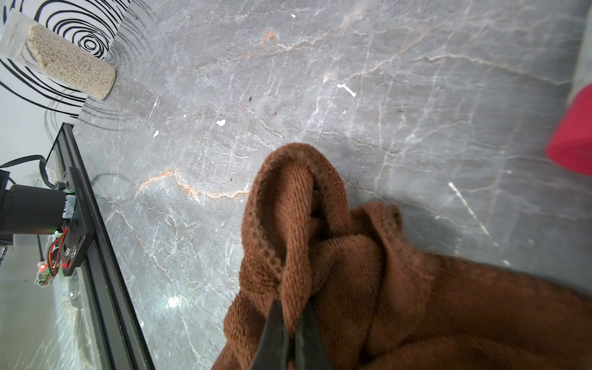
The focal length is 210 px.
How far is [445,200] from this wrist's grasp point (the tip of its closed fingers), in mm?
83

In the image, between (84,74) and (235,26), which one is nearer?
(235,26)

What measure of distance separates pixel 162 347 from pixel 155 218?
0.357 feet

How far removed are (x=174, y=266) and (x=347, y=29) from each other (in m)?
0.225

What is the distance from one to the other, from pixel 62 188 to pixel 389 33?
50.6cm

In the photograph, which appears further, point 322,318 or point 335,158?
point 335,158

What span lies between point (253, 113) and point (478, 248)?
162 millimetres

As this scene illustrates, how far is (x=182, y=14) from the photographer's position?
291 millimetres

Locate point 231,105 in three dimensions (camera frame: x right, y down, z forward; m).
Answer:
(-0.054, -0.067, 0.191)

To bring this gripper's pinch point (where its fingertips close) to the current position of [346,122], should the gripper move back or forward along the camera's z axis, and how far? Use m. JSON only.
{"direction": "forward", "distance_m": 0.034}

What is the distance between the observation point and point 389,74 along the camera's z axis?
0.400 ft

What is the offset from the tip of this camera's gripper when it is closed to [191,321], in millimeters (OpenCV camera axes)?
(-77, 49, 65)

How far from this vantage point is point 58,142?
0.490m

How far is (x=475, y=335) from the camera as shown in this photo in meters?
0.075

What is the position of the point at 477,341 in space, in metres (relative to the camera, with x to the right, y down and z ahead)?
(0.066, 0.052, 0.073)

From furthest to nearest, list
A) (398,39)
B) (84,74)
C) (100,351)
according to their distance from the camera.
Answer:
(84,74)
(100,351)
(398,39)

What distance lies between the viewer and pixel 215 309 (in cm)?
15.0

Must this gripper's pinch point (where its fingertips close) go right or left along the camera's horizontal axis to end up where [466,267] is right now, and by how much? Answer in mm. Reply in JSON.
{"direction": "right", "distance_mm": 71}

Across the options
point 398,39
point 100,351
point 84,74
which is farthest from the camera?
point 84,74

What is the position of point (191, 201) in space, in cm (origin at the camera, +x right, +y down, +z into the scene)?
(-9.1, 1.5, 19.0)

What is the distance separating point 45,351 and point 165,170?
29.2 centimetres

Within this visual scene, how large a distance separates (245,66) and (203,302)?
0.627 ft

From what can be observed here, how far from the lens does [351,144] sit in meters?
0.125

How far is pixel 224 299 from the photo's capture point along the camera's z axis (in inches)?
5.82

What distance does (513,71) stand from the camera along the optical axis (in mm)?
93

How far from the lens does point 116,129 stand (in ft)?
1.066

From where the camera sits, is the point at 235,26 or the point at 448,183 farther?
the point at 235,26
